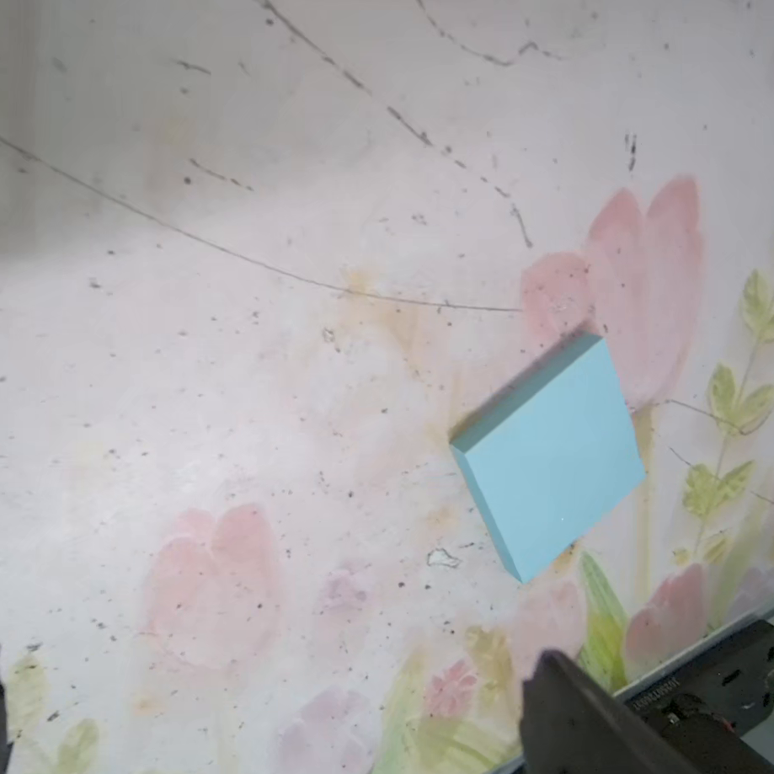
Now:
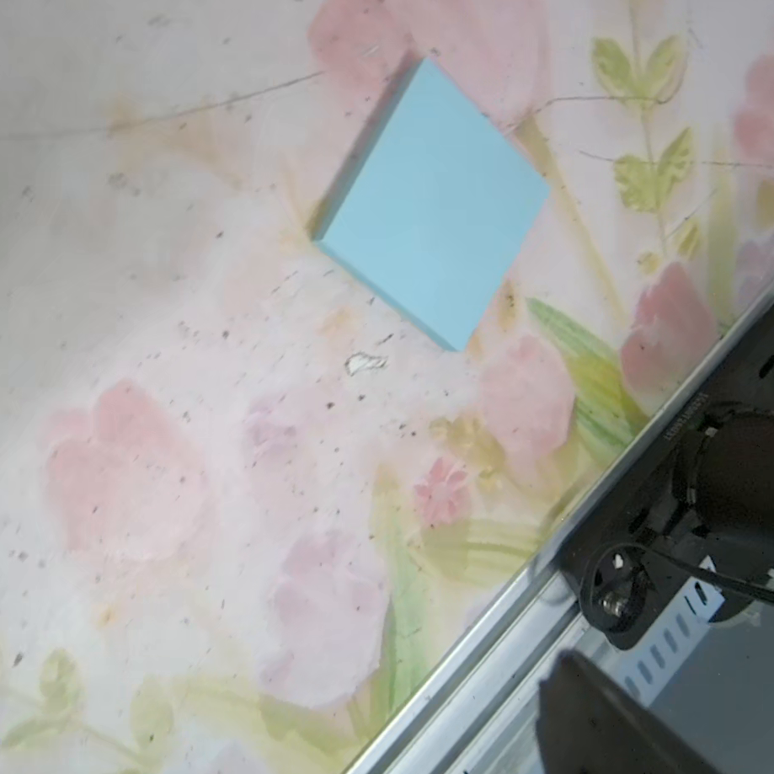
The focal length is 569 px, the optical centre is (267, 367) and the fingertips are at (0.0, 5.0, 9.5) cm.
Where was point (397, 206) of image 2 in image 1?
[532, 447]
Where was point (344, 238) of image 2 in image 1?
[482, 457]
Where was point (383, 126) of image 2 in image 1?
[552, 376]
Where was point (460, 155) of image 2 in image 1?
[594, 424]
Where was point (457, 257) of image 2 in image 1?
[556, 505]
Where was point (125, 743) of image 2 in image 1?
out of view
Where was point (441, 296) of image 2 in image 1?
[531, 531]
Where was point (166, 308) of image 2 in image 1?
[315, 455]
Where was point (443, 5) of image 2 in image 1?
[627, 294]
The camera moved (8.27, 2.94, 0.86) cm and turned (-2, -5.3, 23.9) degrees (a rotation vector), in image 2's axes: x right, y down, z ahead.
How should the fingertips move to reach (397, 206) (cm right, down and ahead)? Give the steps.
In image 1: (532, 447)
Lens distortion: small
Without the rotation = (532, 447) rotated by (2, 5.3, -23.9) degrees = (604, 300)
Shift in x = 604 − 397 = 207 px
Pixels from centre = 604 − 267 = 337 px
Depth = (focal length × move right − pixels from centre × move ahead) ÷ shift = (569 × 8.27 − 337 × 0.86) ÷ 207 = (4705.63 − 289.82) ÷ 207 = 4415.81 ÷ 207 = 21.3 cm
Right of the camera ≈ 4.9 cm
Down from the camera ≈ -5.7 cm
From the fingertips = (right, down, depth) − fingertips = (4.9, -5.7, 21.3) − (0.0, 5.0, 9.5) = (4.9, -10.7, 11.8) cm
Would the fingertips close on that exact spot? no
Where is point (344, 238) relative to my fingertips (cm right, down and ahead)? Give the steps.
In image 1: (482, 457)
Lens distortion: small
Without the rotation = (482, 457) rotated by (2, 5.3, -23.9) degrees = (558, 331)
Shift in x = 558 − 344 = 214 px
Pixels from centre = 558 − 267 = 291 px
Depth = (focal length × move right − pixels from centre × move ahead) ÷ shift = (569 × 8.27 − 291 × 0.86) ÷ 214 = (4705.63 − 250.26) ÷ 214 = 4455.37 ÷ 214 = 20.8 cm
Right of the camera ≈ 2.8 cm
Down from the camera ≈ -4.4 cm
From the fingertips = (right, down, depth) − fingertips = (2.8, -4.4, 20.8) − (0.0, 5.0, 9.5) = (2.8, -9.4, 11.3) cm
Would the fingertips close on that exact spot? no
